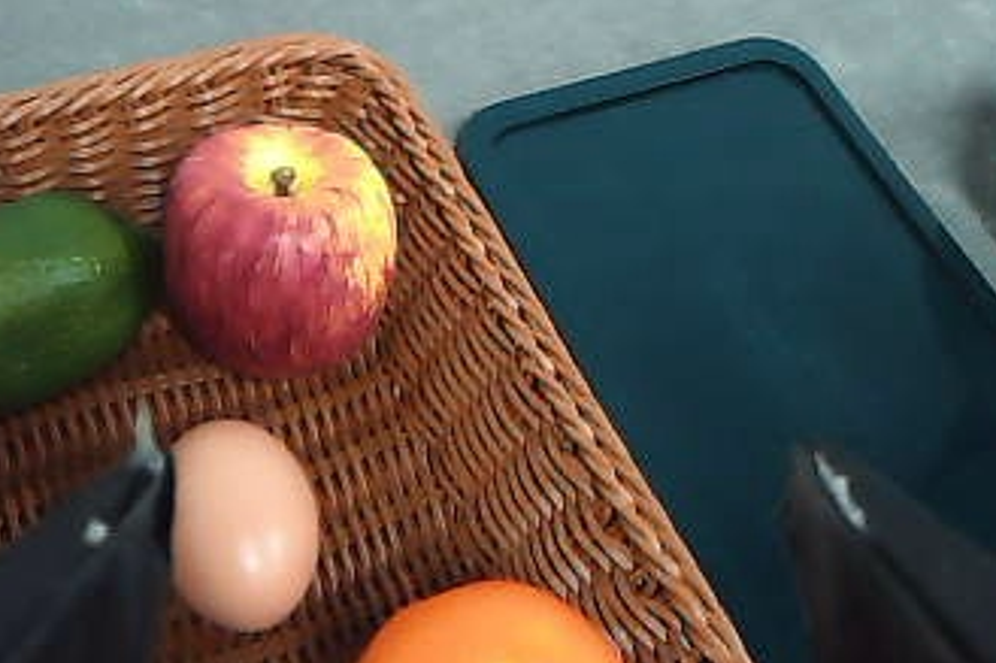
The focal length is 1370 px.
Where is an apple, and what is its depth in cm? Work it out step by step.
Position in the image: (283, 246)
Endpoints: (281, 122), (281, 376)
Span in pixels = 376 - 122 = 254 px
Actual span ≈ 7.7 cm
Depth = focal length · actual span / span in pixels = 1370 · 7.7 / 254 = 41.5 cm
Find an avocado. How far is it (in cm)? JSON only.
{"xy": [13, 301], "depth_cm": 38.3}
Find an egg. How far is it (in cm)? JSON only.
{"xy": [243, 525], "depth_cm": 36.5}
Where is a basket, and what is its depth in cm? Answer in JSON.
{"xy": [488, 437], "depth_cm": 41.0}
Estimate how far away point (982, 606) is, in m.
0.095
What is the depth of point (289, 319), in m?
0.397
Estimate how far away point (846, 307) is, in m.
0.502
